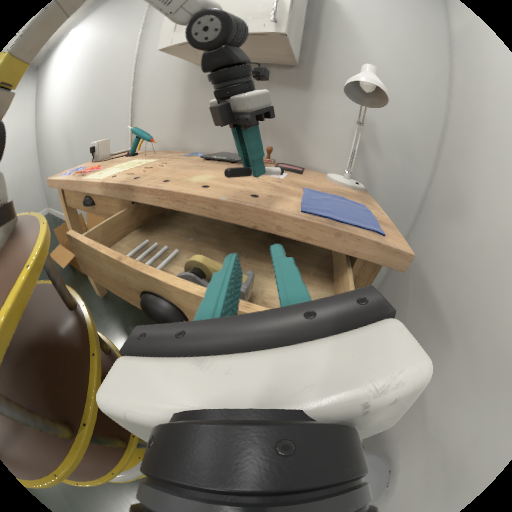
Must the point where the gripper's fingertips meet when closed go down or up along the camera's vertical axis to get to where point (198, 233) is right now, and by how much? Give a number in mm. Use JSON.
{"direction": "up", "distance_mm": 70}

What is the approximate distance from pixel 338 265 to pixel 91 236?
628 millimetres

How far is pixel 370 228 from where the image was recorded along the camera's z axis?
34.9 cm

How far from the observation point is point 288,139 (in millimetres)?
791

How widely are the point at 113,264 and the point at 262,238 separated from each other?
0.406 meters

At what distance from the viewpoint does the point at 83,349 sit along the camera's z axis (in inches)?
10.11

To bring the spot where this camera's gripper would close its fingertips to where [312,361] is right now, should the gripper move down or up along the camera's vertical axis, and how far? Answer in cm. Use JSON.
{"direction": "down", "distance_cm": 2.4}

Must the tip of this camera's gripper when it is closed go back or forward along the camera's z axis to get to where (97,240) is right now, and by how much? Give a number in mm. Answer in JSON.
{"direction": "forward", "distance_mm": 211}

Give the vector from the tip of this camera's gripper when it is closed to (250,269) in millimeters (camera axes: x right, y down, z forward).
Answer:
(-13, 27, 274)

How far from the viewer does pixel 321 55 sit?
0.508 meters

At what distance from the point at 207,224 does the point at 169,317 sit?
0.392 metres

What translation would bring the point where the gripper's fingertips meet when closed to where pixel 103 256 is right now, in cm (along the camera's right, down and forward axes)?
(-27.3, -0.3, 9.4)

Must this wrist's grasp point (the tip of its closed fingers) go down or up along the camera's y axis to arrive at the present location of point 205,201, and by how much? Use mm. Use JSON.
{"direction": "up", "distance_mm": 116}

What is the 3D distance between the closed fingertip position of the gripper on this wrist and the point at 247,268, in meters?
0.277

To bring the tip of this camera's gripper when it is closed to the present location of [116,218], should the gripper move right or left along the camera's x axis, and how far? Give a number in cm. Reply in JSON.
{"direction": "left", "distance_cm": 38.7}

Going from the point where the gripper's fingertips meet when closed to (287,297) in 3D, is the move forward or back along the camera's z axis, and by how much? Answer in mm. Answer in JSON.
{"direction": "back", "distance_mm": 89}

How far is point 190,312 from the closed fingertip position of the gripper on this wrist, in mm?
151

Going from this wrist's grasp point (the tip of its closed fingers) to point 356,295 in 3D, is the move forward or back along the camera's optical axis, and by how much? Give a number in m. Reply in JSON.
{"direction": "back", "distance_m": 0.117}

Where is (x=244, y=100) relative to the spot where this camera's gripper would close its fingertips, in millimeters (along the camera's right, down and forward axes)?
(-15, -212, 20)

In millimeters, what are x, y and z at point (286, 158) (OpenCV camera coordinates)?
(144, -460, 845)
